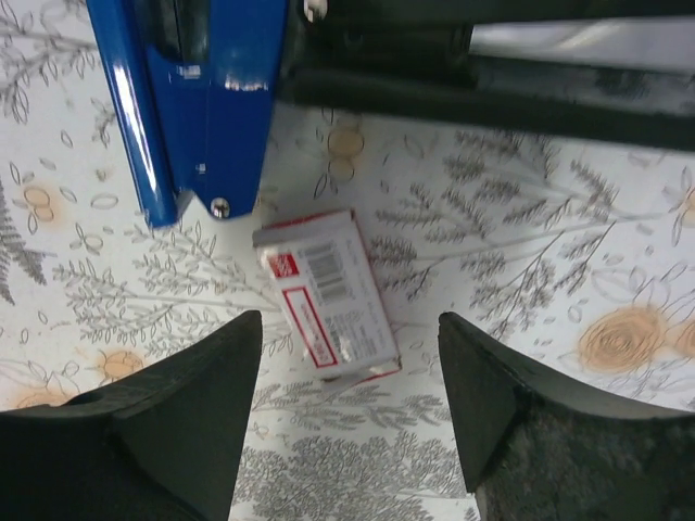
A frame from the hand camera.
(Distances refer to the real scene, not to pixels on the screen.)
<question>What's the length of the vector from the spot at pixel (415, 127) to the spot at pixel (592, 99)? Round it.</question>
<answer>Approximately 0.06 metres</answer>
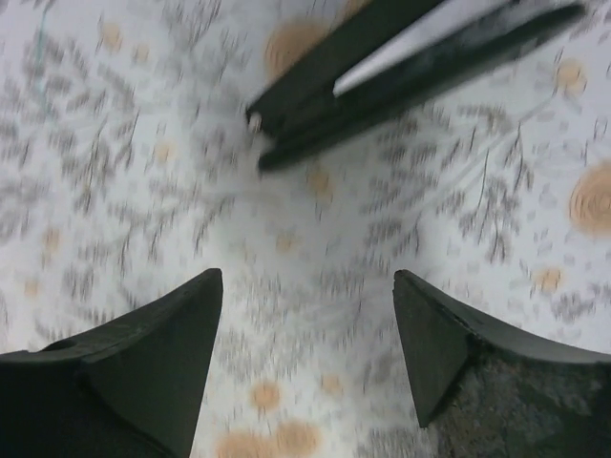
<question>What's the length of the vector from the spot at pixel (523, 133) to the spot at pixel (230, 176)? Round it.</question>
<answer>Approximately 0.16 metres</answer>
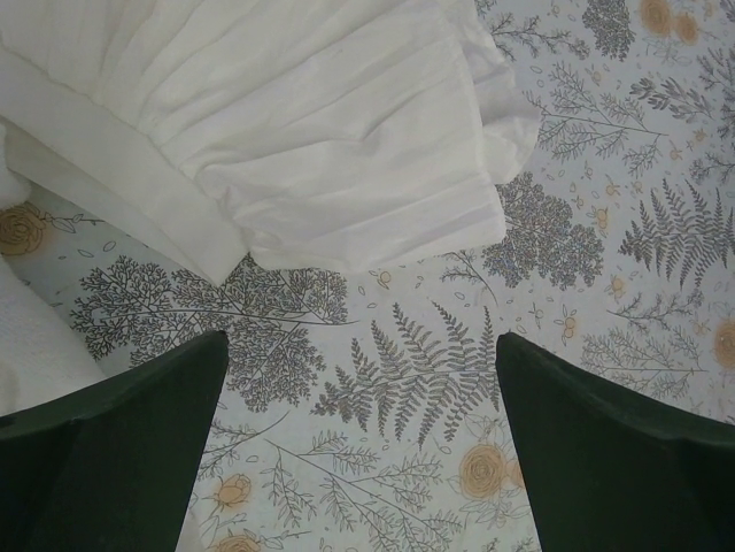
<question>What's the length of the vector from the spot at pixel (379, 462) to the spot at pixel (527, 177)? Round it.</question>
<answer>Approximately 0.24 metres</answer>
